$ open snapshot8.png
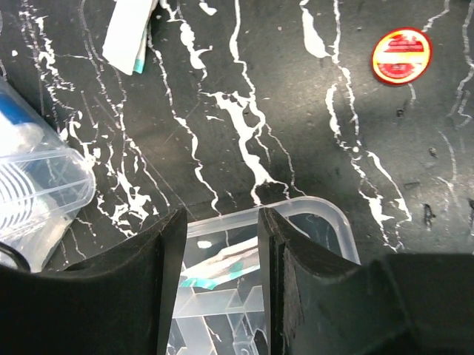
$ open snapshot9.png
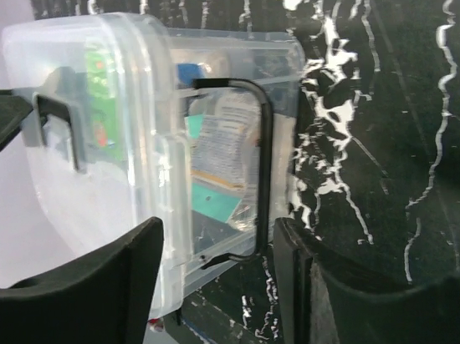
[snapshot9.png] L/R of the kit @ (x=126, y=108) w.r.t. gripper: Left
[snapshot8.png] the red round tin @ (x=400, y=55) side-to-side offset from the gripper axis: Right: 8.6 cm
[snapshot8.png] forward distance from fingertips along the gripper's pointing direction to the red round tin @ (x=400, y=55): 4.9 cm
